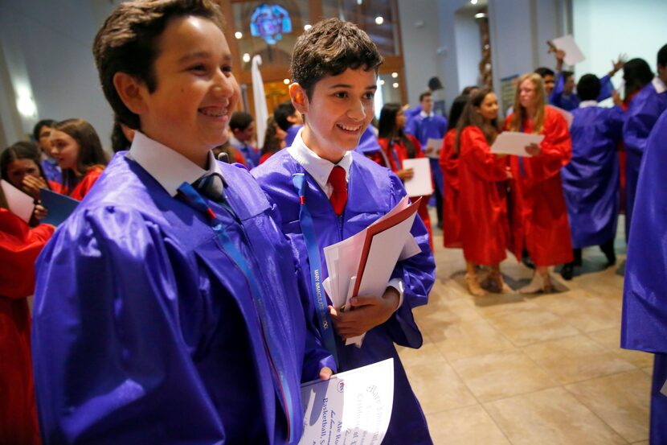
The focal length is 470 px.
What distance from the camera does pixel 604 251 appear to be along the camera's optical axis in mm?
4359

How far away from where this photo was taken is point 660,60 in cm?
364

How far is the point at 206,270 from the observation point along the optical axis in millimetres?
709

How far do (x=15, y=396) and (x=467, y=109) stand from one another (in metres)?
3.49

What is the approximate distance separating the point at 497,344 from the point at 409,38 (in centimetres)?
890

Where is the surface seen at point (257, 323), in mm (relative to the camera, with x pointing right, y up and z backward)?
(-122, -161, -750)

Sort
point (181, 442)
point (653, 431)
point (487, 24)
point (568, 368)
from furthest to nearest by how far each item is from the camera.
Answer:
point (487, 24) → point (568, 368) → point (653, 431) → point (181, 442)

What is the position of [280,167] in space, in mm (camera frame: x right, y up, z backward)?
(-144, 147, -1256)

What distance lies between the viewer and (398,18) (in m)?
10.5

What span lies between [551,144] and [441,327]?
1.67m

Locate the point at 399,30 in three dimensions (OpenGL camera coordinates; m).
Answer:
(1.49, 4.30, -10.49)

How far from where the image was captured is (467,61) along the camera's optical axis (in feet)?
31.1

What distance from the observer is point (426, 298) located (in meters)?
1.28

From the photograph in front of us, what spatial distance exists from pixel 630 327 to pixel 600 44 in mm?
6455

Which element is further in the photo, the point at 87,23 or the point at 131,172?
the point at 87,23

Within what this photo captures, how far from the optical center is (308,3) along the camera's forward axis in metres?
9.98

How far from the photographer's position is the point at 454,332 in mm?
3326

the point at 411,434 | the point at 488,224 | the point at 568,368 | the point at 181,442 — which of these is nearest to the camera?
the point at 181,442

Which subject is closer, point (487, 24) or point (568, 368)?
point (568, 368)

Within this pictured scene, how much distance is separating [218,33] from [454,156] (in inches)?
153

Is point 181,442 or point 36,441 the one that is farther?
point 36,441

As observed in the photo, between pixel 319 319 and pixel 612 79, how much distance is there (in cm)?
714

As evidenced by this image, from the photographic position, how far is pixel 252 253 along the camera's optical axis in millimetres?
822
